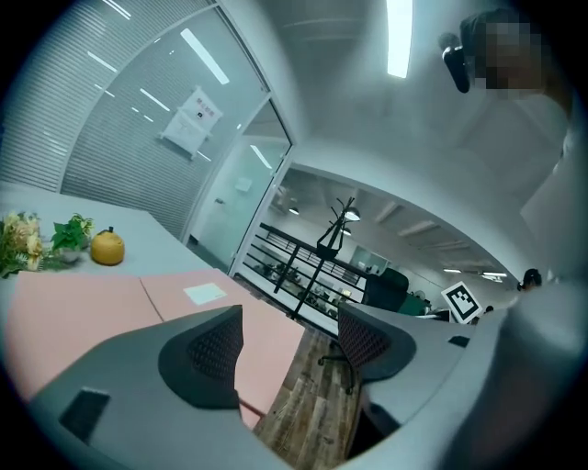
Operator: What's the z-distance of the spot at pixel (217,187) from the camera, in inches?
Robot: I'd estimate 95 in.
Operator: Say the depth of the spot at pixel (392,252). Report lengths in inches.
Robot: I'd say 179 in.
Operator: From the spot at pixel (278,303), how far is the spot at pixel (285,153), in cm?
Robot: They're about 237 cm apart.
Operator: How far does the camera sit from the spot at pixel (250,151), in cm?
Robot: I'd estimate 225 cm.
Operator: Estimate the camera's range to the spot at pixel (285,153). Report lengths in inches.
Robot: I'd estimate 82 in.
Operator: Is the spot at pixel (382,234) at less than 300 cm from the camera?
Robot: no
